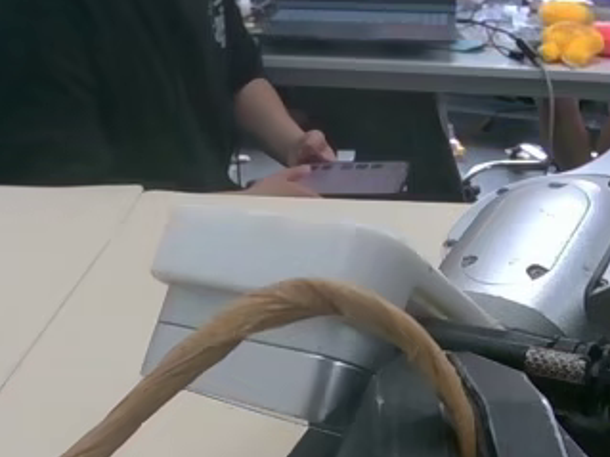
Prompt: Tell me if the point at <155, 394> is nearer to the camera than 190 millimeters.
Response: yes

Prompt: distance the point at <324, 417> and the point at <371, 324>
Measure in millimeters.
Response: 35

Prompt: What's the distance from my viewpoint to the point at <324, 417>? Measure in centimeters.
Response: 10.9

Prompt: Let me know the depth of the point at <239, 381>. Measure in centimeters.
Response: 11.9

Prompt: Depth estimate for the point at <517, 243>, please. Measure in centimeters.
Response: 20.3

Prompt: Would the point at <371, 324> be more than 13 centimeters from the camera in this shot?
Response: no

